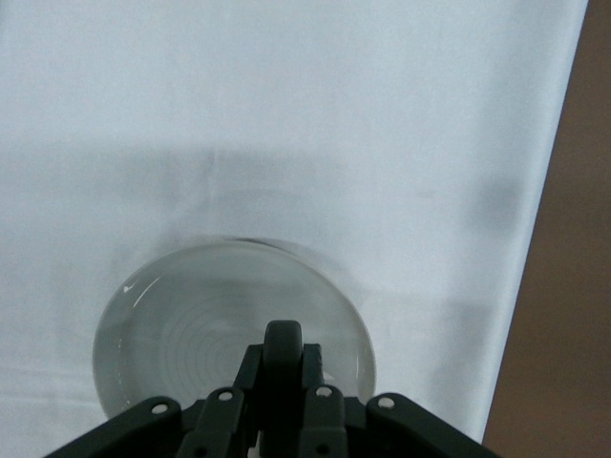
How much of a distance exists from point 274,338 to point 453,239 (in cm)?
13.8

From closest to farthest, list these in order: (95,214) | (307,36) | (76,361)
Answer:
(307,36)
(95,214)
(76,361)

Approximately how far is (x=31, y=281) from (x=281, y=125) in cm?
19.8

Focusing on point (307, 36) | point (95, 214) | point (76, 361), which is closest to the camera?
point (307, 36)

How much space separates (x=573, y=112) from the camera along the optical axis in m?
0.21

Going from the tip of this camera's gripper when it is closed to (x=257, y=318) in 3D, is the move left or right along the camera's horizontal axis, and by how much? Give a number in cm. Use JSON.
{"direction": "left", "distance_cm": 2.2}

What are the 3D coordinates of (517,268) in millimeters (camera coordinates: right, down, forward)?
(134, 24, 233)

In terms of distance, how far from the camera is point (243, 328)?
9.54 inches

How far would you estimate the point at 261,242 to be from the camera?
0.774 ft

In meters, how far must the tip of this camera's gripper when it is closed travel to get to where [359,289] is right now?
0.09

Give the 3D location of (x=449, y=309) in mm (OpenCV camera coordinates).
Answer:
(92, 52, 240)

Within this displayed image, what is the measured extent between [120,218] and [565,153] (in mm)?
278

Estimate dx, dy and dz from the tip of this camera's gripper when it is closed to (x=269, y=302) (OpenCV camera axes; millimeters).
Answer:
(-14, -13, 73)

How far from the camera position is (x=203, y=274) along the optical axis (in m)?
0.23

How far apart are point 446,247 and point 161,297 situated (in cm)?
18.4

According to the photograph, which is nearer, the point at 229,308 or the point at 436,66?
the point at 436,66

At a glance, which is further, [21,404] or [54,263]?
[21,404]

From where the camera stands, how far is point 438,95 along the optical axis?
214mm

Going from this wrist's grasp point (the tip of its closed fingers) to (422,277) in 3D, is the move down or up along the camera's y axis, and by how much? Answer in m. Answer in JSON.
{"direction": "up", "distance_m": 0.030}

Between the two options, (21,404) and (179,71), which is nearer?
(179,71)

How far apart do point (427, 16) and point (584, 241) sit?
16.8 cm

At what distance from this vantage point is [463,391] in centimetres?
25.2

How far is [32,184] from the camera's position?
0.23 m

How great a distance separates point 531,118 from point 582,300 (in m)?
0.12

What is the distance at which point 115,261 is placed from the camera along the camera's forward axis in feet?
0.79

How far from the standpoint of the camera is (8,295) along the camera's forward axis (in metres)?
0.25

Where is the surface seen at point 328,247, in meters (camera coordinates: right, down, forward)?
(0.013, 0.011, 0.235)
